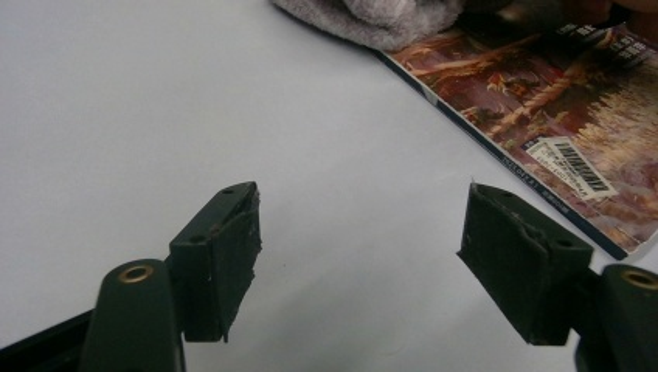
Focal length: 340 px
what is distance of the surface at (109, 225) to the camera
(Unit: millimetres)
136
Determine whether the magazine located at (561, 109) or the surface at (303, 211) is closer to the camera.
surface at (303, 211)
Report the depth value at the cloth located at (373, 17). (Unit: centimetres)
20.9
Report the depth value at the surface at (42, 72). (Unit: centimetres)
18.6
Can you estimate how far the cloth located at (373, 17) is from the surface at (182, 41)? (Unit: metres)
0.122
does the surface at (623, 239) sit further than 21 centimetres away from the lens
no
